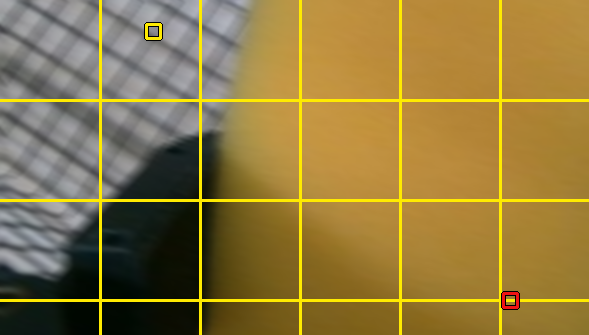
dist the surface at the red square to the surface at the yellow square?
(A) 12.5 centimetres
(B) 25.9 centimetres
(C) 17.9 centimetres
C
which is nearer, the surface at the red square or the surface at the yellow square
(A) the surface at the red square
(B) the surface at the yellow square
A
